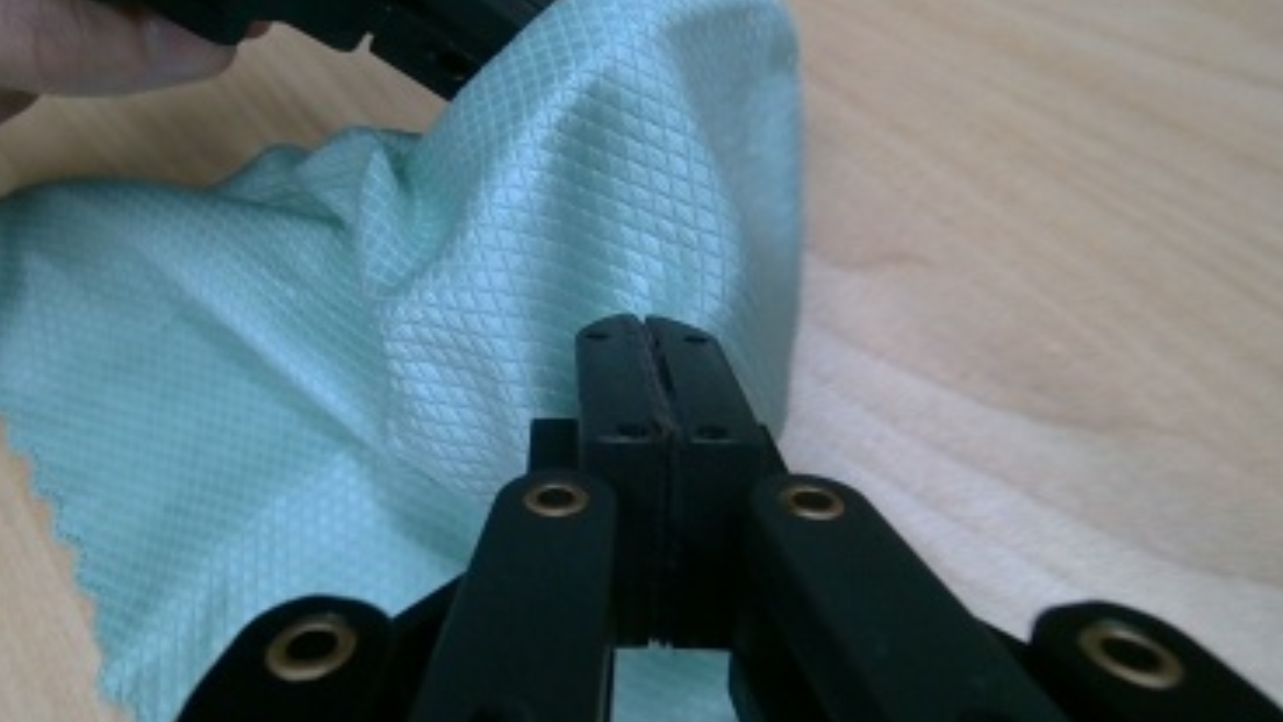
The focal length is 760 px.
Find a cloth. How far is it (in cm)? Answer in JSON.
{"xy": [273, 347], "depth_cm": 16.6}
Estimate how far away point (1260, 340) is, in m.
0.142
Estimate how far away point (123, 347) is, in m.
0.178
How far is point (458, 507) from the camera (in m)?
0.143
